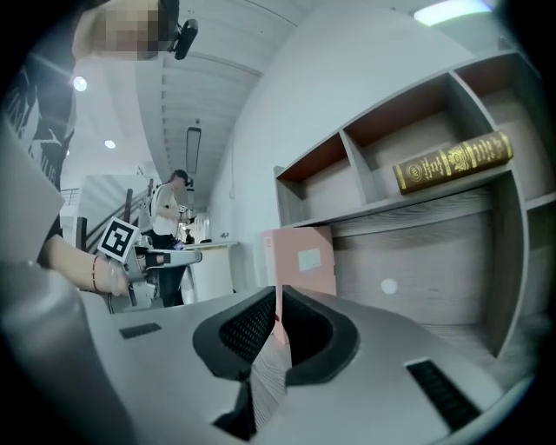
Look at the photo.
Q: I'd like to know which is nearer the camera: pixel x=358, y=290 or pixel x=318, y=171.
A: pixel x=358, y=290
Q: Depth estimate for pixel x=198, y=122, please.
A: 156.8cm
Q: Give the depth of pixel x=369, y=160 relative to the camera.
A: 33.3cm
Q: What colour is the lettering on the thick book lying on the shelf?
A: Gold
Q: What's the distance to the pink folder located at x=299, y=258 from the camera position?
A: 34.4cm
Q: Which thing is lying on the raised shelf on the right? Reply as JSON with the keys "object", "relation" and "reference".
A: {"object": "thick book", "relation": "on", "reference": "raised shelf"}
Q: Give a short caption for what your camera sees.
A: Gripper facing a wooden shelf unit
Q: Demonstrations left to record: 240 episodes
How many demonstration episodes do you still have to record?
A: I still have 240 episodes left to record.
